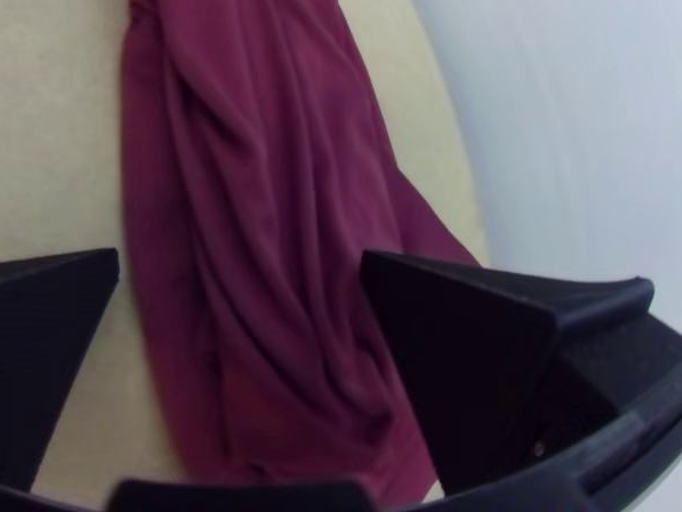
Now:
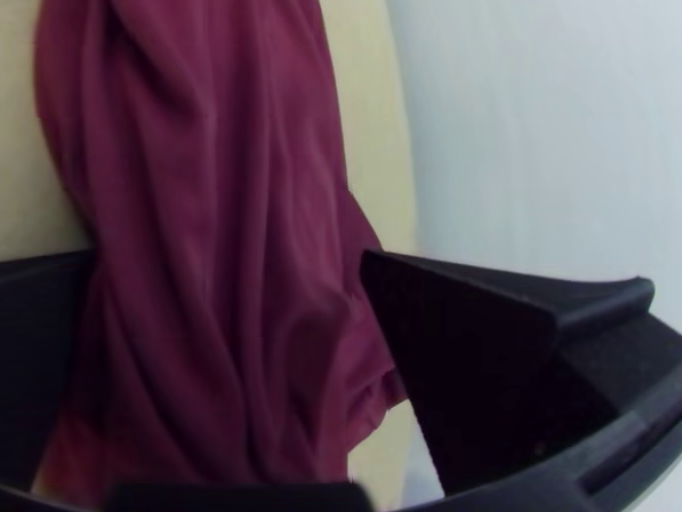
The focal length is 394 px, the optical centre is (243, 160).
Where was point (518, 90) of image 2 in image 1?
[544, 42]
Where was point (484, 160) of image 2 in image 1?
[527, 114]
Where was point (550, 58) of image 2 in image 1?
[566, 4]
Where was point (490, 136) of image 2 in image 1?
[528, 90]
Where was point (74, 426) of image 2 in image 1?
[201, 379]
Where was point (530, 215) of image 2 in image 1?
[579, 158]
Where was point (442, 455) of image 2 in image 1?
on the gripper
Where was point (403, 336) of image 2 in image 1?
on the gripper
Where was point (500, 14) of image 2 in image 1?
out of view
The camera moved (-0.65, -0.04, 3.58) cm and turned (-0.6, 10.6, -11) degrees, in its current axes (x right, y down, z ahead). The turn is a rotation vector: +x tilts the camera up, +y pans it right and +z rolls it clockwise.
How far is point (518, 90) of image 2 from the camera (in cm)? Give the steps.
Same point in image 1: (544, 42)
Lens distortion: too large to triangulate
Estimated depth ~ 29.8 cm
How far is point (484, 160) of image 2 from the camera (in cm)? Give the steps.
Same point in image 1: (527, 114)
Lens distortion: too large to triangulate
Estimated depth ~ 32.5 cm
